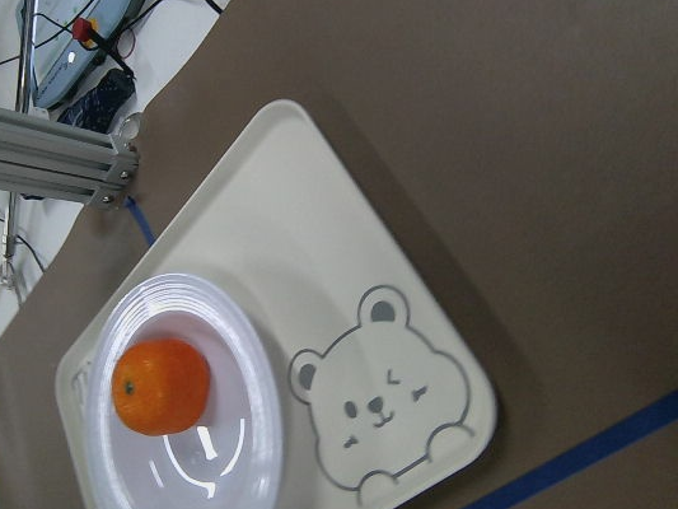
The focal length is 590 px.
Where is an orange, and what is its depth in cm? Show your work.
Location: (159, 374)
Edges: (112, 386), (209, 386)
Size in pixels = 209 − 112 = 97 px
Real size ≈ 7.1 cm
Distance = focal length × real size ÷ size in pixels = 590 × 7.1 ÷ 97 = 43.2 cm
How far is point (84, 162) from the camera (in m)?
0.512
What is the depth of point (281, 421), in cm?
39.6
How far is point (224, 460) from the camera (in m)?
0.434
